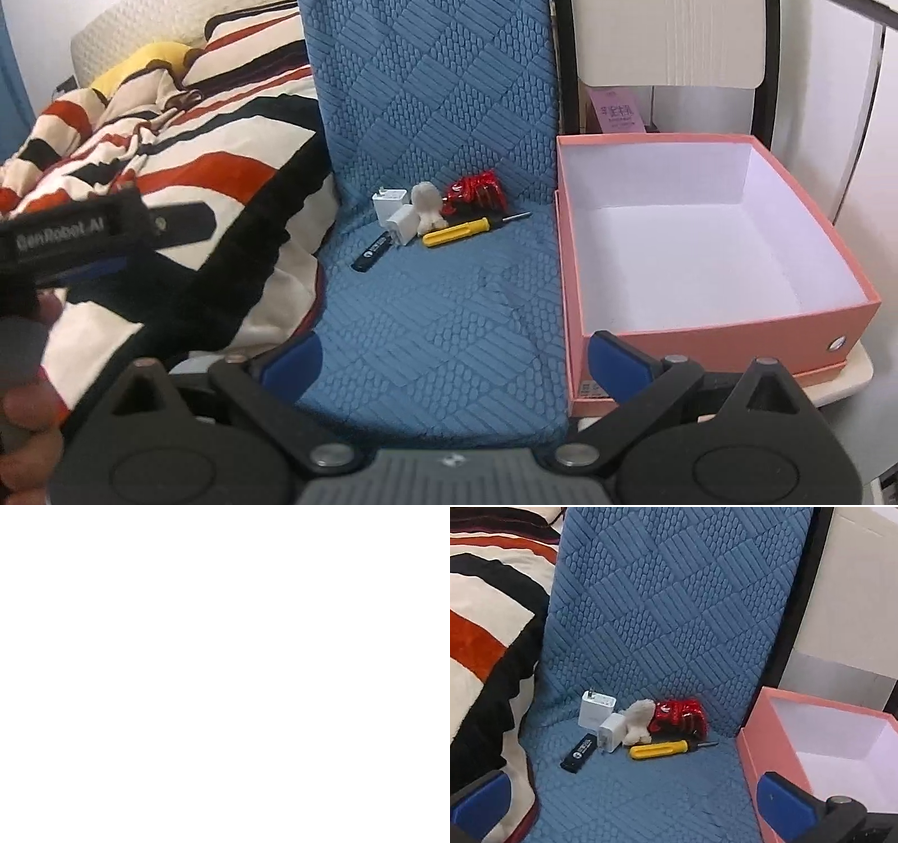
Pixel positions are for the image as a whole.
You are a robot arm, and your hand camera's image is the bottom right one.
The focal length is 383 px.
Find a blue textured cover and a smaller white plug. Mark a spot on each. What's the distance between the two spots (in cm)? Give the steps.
Blue textured cover: pixel (675, 570), depth ≈ 54.3 cm
Smaller white plug: pixel (613, 732), depth ≈ 55.5 cm
Offset in the image plane ≈ 25.5 cm
Depth offset = 55.5 - 54.3 = 1.2 cm
Distance = sqrt(offset in the image plane^2 + depth offset^2) = sqrt(25.5^2 + 1.2^2) = 25.5 cm
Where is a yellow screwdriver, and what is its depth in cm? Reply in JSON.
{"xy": [660, 748], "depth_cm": 57.7}
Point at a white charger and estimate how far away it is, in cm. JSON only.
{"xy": [597, 707], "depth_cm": 58.7}
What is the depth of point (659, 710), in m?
0.603
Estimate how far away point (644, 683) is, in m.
0.628
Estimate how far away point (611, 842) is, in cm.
42.9
